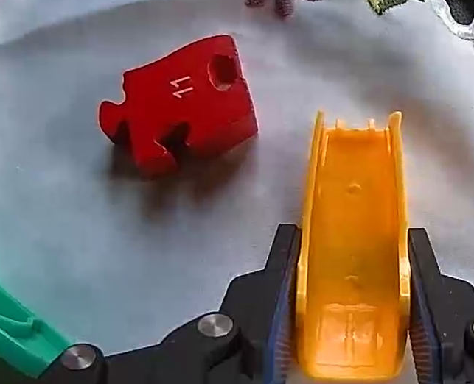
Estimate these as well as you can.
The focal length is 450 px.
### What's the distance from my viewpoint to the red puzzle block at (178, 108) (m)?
approx. 0.128 m

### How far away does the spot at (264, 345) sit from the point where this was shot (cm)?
approx. 7.8 cm

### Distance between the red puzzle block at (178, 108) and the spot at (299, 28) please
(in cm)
approx. 5.1 cm

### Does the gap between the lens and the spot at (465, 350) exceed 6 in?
no

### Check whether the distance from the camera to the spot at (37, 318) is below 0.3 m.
yes

